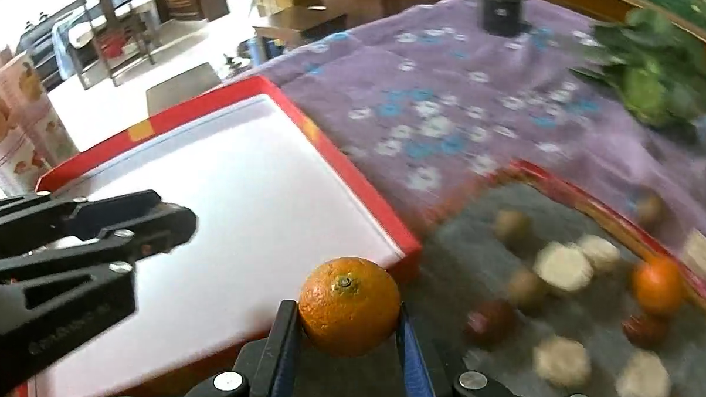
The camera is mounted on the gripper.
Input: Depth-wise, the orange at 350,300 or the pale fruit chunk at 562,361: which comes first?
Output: the orange
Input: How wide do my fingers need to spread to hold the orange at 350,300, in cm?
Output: 3.2 cm
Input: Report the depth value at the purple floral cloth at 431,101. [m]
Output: 0.320 m
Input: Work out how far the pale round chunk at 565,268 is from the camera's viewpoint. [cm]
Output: 16.9 cm
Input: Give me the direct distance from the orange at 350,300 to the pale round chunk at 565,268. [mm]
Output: 134 mm
